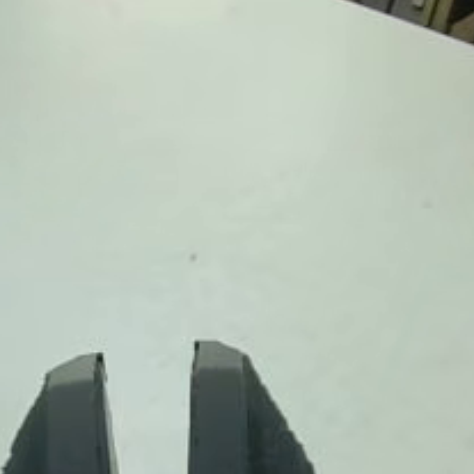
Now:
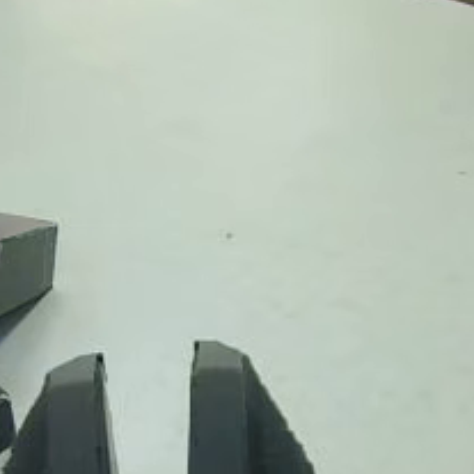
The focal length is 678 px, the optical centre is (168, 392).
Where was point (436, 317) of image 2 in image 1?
[390, 347]
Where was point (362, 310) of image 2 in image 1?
[319, 337]
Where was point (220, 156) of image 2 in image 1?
[195, 177]
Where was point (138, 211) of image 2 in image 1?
[108, 228]
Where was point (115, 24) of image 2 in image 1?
[105, 39]
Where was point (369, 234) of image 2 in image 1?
[333, 262]
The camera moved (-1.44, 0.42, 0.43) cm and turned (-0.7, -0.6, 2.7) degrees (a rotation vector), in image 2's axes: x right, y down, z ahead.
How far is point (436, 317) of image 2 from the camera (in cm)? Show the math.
In image 1: (390, 347)
Lens distortion: small
Corrected for the turn = (390, 347) rotated by (0.7, 0.6, -2.7) degrees = (396, 328)
Parallax in x = 396 - 436 = -40 px
Pixels from centre = 396 - 168 = 228 px
Depth = (focal length * move right - pixels from centre * move ahead) / parallax = (678 * (-1.44) - 228 * 0.43) / (-40) = (-976.32 - 98.04) / (-40) = -1074.36 / (-40) = 26.9 cm
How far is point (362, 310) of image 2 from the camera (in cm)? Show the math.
In image 1: (319, 337)
Lens distortion: small
Corrected for the turn = (319, 337) rotated by (0.7, 0.6, -2.7) degrees = (324, 321)
Parallax in x = 324 - 362 = -38 px
Pixels from centre = 324 - 168 = 156 px
Depth = (focal length * move right - pixels from centre * move ahead) / parallax = (678 * (-1.44) - 156 * 0.43) / (-38) = (-976.32 - 67.08) / (-38) = -1043.4 / (-38) = 27.5 cm
